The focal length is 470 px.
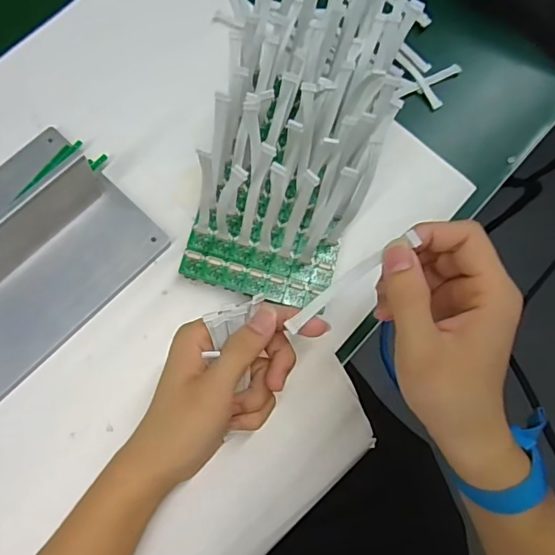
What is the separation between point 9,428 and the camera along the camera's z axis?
1.013ft

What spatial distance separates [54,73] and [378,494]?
0.612 metres

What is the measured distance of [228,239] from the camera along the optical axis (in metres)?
0.360

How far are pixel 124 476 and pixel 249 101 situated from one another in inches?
9.48

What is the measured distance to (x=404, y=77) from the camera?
0.447m

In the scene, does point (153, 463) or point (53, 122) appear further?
point (53, 122)

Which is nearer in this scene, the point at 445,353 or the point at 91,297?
the point at 445,353

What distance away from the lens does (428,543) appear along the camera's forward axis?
0.606m

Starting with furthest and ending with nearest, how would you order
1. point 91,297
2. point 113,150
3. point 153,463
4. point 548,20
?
1. point 548,20
2. point 113,150
3. point 91,297
4. point 153,463

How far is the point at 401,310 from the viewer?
26.9 centimetres

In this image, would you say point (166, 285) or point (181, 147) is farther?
point (181, 147)

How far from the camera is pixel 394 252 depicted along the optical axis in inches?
10.97

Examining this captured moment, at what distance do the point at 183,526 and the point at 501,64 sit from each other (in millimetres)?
467

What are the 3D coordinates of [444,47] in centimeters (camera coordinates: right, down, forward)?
(14.5, -20.3, 46.6)

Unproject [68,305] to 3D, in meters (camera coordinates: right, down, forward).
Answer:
(-0.157, 0.021, 0.335)

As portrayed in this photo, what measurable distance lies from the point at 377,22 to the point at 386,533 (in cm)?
58.0

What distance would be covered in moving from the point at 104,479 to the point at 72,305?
0.132m

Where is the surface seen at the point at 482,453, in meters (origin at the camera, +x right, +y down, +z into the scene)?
(0.114, 0.101, 0.279)

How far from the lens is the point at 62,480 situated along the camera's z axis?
1.004 feet

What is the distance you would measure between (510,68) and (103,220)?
376 mm

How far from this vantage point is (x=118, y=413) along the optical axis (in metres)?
0.324

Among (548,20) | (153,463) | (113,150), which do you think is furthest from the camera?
(548,20)

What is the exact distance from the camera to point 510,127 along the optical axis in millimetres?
453
